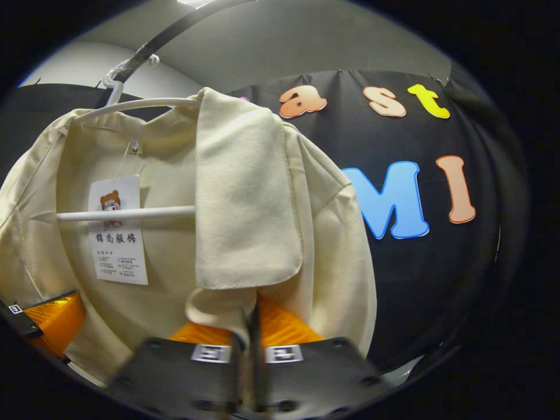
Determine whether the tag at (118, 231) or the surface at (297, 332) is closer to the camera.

the surface at (297, 332)

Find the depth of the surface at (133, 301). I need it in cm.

10.2 centimeters

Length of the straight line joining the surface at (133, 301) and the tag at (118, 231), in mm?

71 millimeters

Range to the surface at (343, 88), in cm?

67.5 centimeters

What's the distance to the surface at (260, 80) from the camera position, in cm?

181.1 centimeters

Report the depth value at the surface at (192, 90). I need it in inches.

66.9 inches

